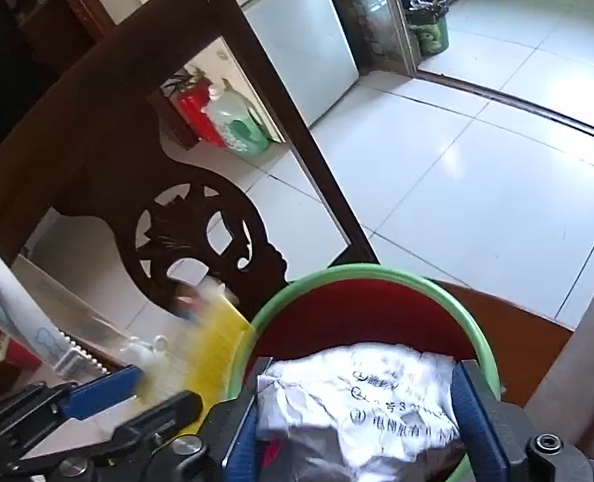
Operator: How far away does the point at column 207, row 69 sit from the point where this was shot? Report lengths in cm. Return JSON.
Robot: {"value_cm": 151.1}
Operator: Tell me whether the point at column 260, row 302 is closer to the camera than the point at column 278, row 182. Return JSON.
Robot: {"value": true}
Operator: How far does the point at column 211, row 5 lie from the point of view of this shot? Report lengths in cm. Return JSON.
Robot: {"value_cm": 35.3}
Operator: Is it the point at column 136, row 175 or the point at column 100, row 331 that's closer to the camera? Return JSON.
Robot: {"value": "point at column 136, row 175"}
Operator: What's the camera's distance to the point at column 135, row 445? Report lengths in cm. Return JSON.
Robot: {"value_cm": 14.4}
